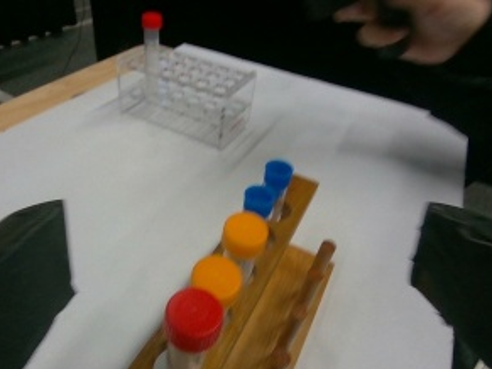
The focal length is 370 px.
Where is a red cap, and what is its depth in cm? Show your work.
Pixel: (195, 310)
Endpoints: (193, 288), (193, 351)
Size in pixels = 351 - 288 = 63 px
Physical size: about 2.1 cm
Depth = focal length * physical size / size in pixels = 370 * 2.1 / 63 = 12.3 cm
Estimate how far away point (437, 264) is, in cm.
8.2
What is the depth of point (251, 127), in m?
0.49
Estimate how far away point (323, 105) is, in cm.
55.3
